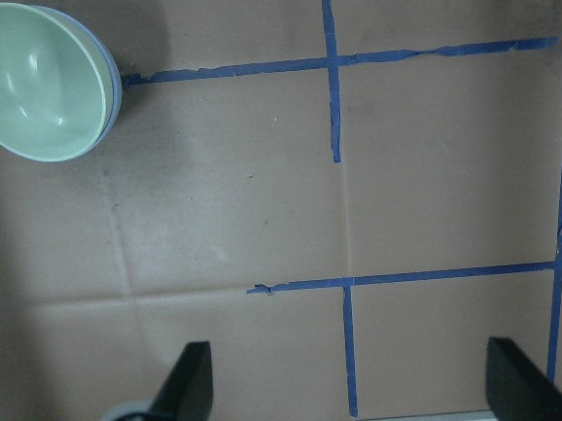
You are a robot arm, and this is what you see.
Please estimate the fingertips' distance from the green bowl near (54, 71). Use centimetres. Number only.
41.4
